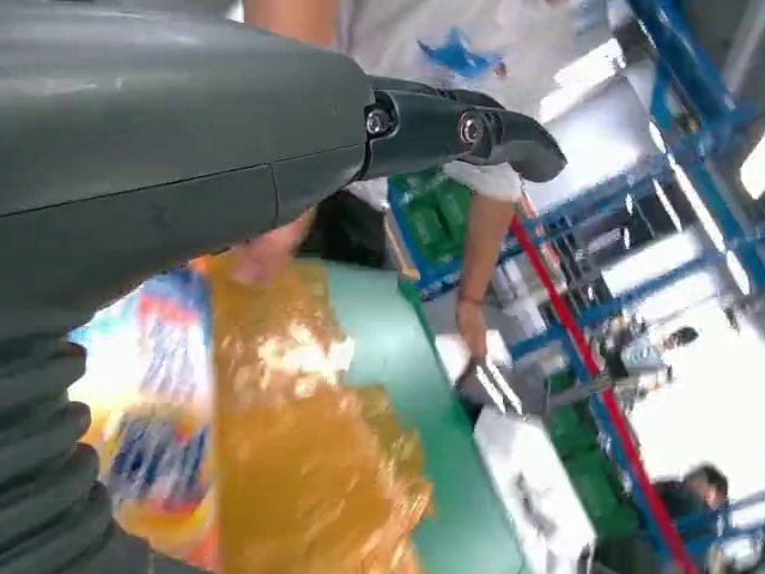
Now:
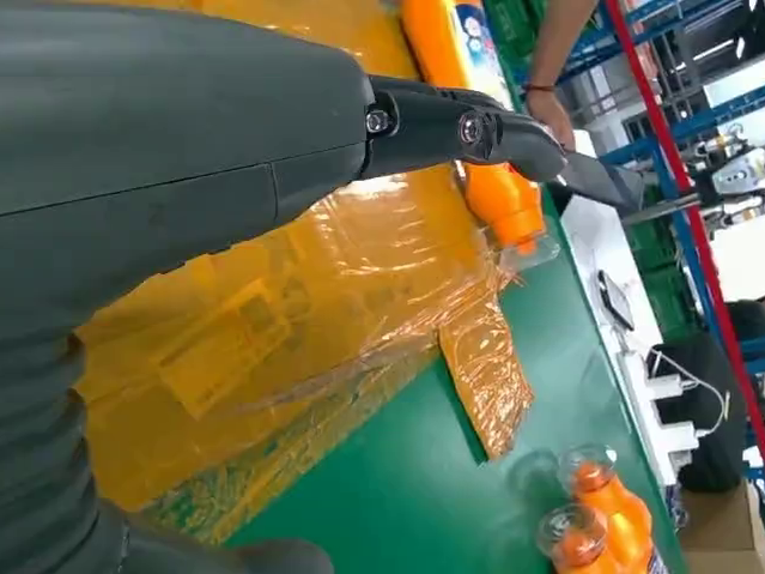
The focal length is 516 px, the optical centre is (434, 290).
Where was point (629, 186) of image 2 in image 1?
[536, 390]
